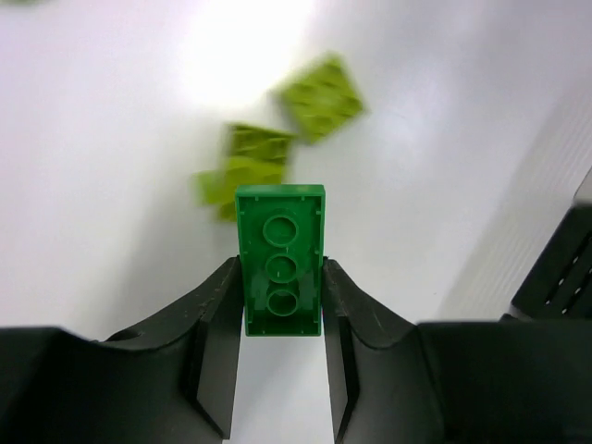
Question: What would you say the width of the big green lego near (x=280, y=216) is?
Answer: 3.0 cm

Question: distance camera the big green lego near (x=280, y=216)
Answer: 12.4 cm

